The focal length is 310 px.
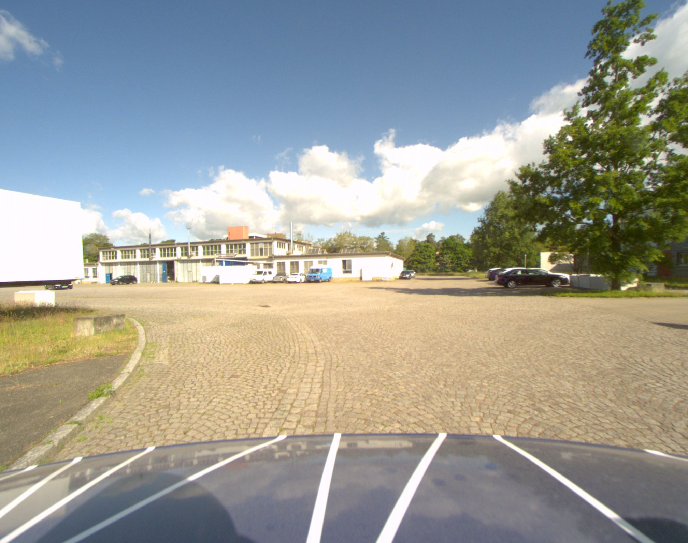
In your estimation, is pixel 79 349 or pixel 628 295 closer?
pixel 79 349

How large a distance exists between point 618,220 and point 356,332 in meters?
15.3

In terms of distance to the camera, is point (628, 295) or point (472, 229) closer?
point (628, 295)

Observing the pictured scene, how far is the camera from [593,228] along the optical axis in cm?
1420

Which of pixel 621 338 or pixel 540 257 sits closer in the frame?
pixel 621 338

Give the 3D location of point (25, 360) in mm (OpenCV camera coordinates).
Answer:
(-5735, 1596, 5412)

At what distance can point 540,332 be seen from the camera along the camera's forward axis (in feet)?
24.6

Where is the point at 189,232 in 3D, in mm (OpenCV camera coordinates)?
(-27839, -6834, 55203)

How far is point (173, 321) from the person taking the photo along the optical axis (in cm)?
1113

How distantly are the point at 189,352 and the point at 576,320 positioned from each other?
10.3 metres

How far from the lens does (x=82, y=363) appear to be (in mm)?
5467

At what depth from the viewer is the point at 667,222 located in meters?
15.5

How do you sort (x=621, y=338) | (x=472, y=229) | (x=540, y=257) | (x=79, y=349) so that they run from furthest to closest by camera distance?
1. (x=540, y=257)
2. (x=472, y=229)
3. (x=621, y=338)
4. (x=79, y=349)

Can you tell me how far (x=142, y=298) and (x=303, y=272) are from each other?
90.1 feet

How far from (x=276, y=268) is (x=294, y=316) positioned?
39809 mm

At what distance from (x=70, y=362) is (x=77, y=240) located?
609cm

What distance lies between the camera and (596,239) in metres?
14.2

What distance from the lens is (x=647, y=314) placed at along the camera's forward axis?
9.54 m

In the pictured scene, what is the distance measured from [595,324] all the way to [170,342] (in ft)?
36.6

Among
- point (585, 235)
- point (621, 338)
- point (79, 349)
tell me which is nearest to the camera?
point (79, 349)

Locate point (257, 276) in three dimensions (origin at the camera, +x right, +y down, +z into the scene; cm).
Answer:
(-1249, 82, 4416)

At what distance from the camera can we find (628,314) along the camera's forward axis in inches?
387

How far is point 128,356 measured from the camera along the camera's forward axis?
6.14 metres
